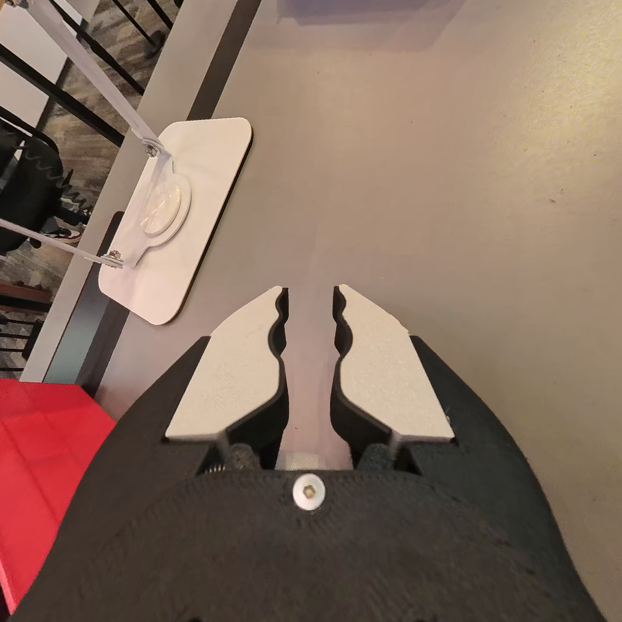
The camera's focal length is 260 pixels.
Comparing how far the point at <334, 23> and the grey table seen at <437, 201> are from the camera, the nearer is the grey table seen at <437, 201>.
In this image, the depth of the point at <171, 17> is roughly 217.1 cm.
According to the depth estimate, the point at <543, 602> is 3.8 cm from the camera.
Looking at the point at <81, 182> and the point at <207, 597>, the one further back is the point at <81, 182>.
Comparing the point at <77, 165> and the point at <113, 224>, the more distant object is the point at <77, 165>.
